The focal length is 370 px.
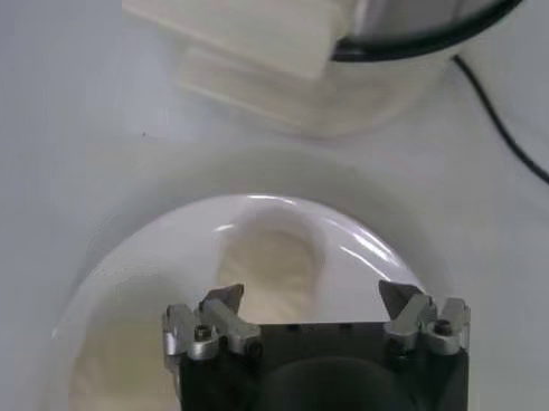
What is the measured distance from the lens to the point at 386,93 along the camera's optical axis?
1.101 feet

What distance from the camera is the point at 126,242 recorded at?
301 mm

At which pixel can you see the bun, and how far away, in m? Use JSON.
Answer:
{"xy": [270, 268], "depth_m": 0.313}

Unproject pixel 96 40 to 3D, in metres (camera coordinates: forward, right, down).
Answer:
(0.355, -0.163, -0.152)

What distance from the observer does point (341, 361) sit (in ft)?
0.42

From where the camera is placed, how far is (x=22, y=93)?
346 mm

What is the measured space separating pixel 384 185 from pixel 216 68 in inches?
7.61

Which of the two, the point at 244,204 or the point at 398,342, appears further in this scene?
the point at 244,204

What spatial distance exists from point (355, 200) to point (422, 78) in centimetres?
13.5

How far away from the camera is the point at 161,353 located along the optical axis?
30.2 centimetres

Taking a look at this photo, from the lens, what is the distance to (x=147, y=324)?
304 mm

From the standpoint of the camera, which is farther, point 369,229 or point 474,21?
point 369,229

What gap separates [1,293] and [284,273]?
22.9cm

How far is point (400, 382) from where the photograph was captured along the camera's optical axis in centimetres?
12.0

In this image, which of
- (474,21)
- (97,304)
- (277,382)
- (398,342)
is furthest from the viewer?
(97,304)

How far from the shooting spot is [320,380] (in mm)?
119

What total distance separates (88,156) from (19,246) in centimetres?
9.2

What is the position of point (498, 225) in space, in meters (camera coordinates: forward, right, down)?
(0.322, 0.205, 0.018)
